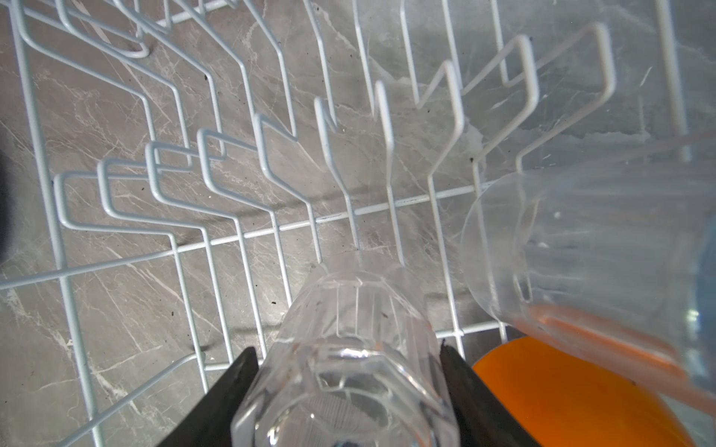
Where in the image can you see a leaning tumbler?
(581, 251)

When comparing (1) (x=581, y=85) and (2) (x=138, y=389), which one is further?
(2) (x=138, y=389)

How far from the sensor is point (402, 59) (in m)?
0.173

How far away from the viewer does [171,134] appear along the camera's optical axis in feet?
0.651

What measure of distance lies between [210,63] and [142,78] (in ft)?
0.200

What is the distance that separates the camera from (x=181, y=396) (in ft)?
0.687

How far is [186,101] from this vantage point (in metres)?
0.196

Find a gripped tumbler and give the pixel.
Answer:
(351, 306)

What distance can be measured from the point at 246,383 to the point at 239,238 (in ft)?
0.352

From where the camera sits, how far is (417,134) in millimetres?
174

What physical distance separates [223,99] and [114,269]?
163mm

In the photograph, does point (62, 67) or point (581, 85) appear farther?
point (62, 67)

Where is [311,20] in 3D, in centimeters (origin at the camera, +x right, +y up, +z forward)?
(-2.7, 13.2, 18.0)

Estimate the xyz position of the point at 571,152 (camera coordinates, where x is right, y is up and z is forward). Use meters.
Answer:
(0.144, 0.039, 0.162)

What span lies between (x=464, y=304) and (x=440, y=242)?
4.4 centimetres

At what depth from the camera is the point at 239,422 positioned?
0.061 m

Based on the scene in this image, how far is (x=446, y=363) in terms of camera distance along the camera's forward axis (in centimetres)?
7.8

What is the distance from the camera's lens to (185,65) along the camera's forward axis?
19.5 centimetres

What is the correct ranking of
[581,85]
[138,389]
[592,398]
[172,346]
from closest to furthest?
[592,398], [581,85], [138,389], [172,346]
